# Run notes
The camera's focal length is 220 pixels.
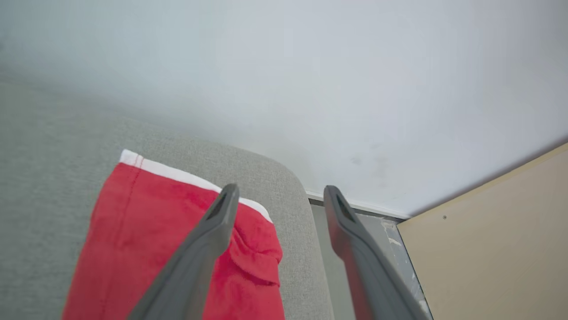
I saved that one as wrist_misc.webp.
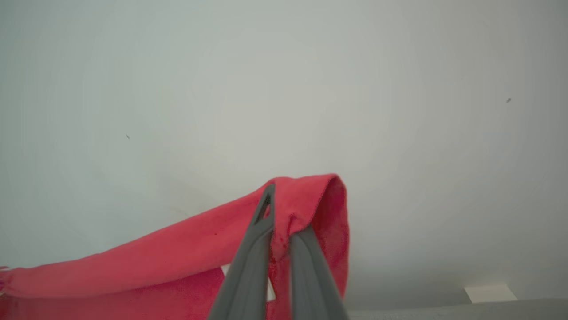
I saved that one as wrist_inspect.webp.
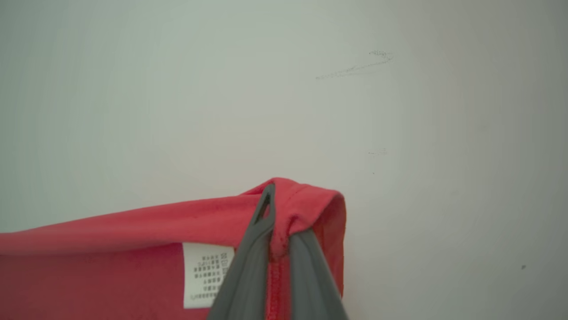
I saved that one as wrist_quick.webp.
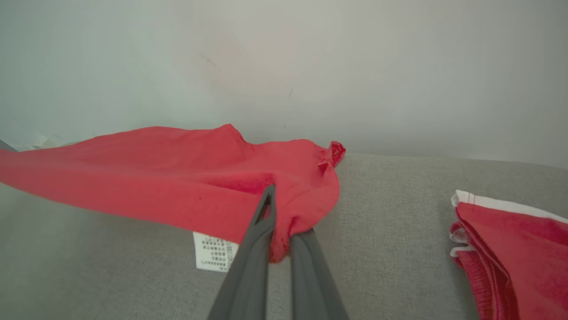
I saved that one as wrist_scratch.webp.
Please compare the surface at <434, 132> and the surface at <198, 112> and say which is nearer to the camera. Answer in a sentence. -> The closer one is the surface at <434, 132>.
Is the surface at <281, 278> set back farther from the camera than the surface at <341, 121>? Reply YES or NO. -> NO
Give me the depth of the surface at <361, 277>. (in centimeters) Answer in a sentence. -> It's about 21.9 centimeters away.
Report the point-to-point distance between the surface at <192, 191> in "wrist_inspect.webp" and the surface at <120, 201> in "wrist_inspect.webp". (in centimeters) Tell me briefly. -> Roughly 18.8 centimeters in a straight line.
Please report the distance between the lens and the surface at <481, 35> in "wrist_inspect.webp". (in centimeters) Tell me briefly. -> About 22.5 centimeters from the camera.
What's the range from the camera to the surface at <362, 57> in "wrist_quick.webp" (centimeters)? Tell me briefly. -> Roughly 30.1 centimeters from the viewpoint.
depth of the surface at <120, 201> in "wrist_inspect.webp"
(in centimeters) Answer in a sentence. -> I'd estimate 45.8 centimeters.
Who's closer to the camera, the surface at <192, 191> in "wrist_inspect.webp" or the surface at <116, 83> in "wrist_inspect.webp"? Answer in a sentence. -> The closer one is the surface at <116, 83> in "wrist_inspect.webp".
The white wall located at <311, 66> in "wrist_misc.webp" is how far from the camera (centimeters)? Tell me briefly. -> 38.9 centimeters, roughly.
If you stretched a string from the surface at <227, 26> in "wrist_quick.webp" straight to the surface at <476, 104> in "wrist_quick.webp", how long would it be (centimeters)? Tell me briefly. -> About 37.1 centimeters, straight-line.
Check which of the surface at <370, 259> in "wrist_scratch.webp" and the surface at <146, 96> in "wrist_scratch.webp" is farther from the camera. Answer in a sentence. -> That would be the surface at <146, 96> in "wrist_scratch.webp".
